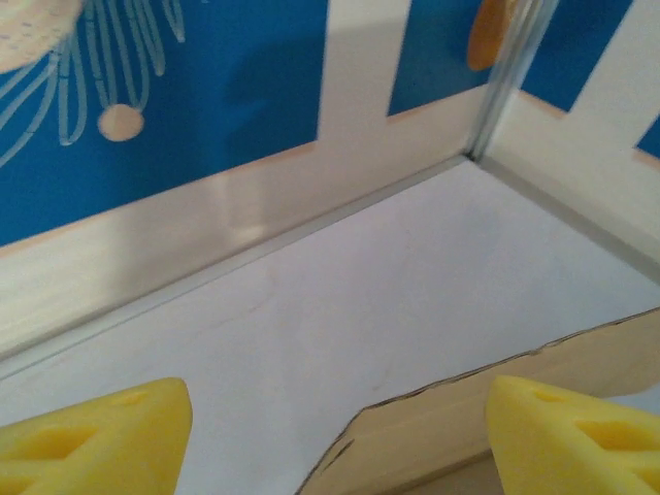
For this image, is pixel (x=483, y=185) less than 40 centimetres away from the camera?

no

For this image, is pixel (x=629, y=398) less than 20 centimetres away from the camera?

no

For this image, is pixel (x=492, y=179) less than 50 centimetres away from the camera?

no

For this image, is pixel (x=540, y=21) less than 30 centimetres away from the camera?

no

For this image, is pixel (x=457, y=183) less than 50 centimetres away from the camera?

no

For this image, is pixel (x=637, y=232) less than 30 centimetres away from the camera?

no

